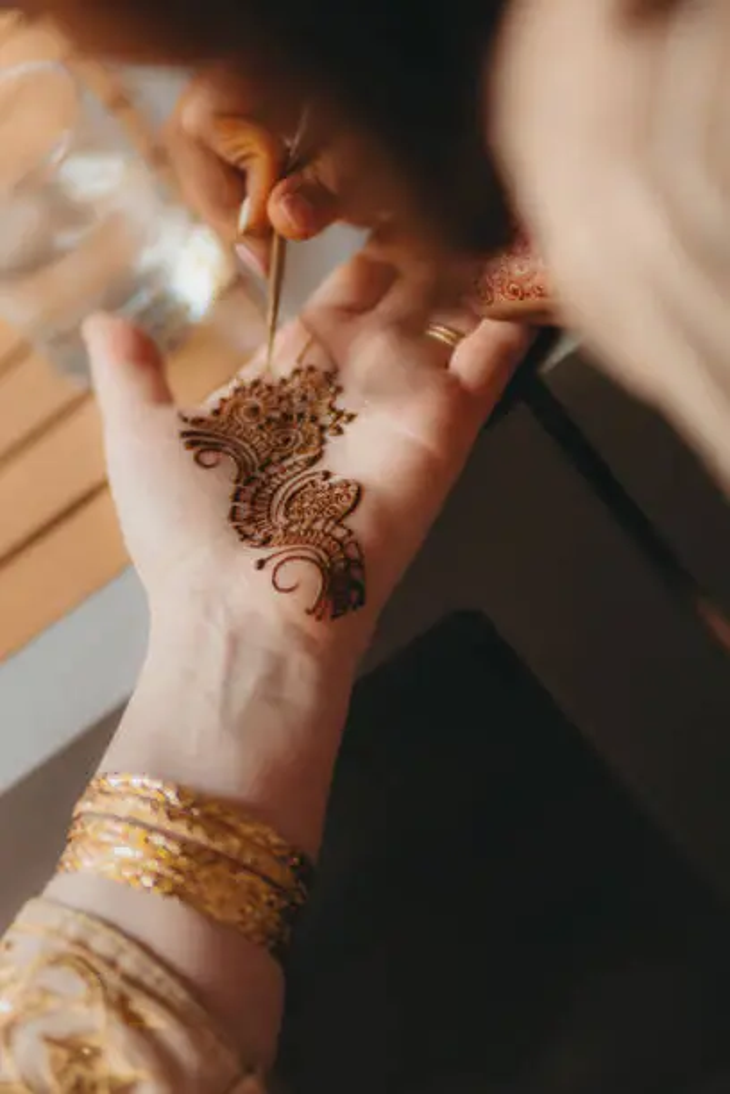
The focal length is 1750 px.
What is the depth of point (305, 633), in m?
0.502
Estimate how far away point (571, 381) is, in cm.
54.6
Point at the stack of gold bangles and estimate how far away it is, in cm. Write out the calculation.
Location: (190, 855)
Edges: (77, 807), (305, 901)
Apparent span = sqrt((305 - 77)**2 + (901 - 807)**2) = 247 px
Real span ~ 6.4 cm
Distance from the camera = focal length * real span / apparent span = 1750 * 6.4 / 247 = 45.3 cm
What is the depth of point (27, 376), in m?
0.576
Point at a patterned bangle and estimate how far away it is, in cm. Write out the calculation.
Location: (183, 878)
Edges: (70, 832), (292, 921)
Apparent span = sqrt((292 - 70)**2 + (921 - 832)**2) = 239 px
Real span ~ 6.1 cm
Distance from the camera = focal length * real span / apparent span = 1750 * 6.1 / 239 = 44.7 cm
